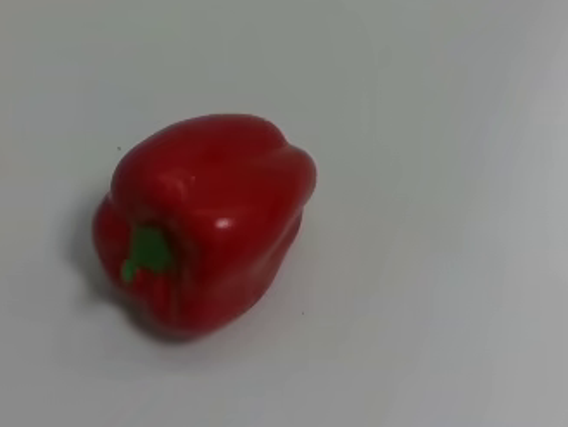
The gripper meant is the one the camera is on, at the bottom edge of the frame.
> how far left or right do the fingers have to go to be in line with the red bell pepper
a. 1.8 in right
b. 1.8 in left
b
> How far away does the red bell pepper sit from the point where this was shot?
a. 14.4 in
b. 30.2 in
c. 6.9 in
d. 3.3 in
a
